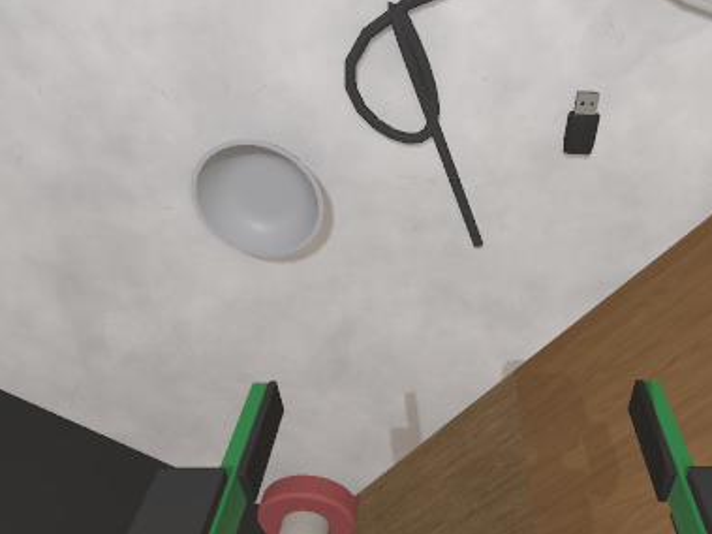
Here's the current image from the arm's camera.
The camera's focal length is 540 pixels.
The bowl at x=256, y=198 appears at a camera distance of 0.35 m.
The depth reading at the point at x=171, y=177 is 0.36 m.
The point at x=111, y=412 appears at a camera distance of 0.50 m.
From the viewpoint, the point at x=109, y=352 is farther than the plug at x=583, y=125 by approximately 0.17 m.
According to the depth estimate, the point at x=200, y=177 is 0.33 m from the camera.
